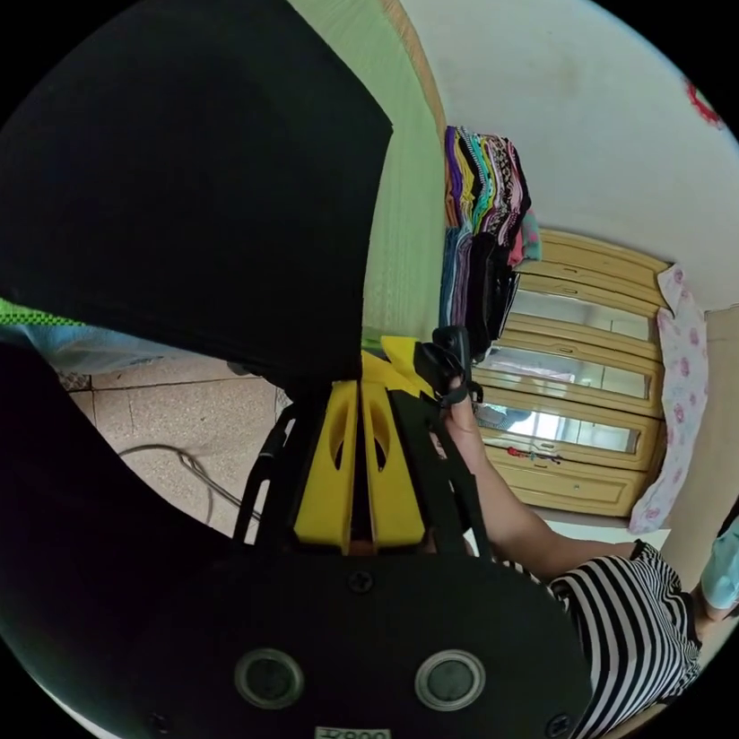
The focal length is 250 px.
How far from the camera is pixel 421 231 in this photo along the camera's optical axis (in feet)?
1.91

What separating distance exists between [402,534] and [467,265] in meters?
1.01

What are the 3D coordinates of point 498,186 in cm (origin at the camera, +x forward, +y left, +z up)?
(81.7, -53.4, 76.7)

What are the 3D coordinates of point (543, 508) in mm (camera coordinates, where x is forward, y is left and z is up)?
(1637, -1506, -1131)

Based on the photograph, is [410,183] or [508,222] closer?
[410,183]

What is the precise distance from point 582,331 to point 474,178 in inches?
55.10

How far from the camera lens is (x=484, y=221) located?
96.3cm

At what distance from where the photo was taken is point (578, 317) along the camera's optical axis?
1482 mm

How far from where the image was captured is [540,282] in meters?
1.56

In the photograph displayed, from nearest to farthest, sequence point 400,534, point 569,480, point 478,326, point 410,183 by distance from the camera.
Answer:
point 400,534, point 410,183, point 478,326, point 569,480

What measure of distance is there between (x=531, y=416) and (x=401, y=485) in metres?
2.04

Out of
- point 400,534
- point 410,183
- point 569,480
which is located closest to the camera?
point 400,534

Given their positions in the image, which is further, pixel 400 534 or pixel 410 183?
pixel 410 183

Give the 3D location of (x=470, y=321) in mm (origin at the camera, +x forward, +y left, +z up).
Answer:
(911, -382, 186)

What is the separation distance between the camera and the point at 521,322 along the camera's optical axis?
1.67 meters

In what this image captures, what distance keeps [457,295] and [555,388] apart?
1317mm

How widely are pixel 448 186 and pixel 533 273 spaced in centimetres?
113.3

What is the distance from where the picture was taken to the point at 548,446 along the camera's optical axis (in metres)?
1.62

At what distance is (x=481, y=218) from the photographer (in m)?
0.95

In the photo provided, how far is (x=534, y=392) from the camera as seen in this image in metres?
1.66

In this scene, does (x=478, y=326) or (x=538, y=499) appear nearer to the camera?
(x=478, y=326)

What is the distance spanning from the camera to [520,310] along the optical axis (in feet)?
5.48

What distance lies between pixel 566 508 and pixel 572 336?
1417 millimetres
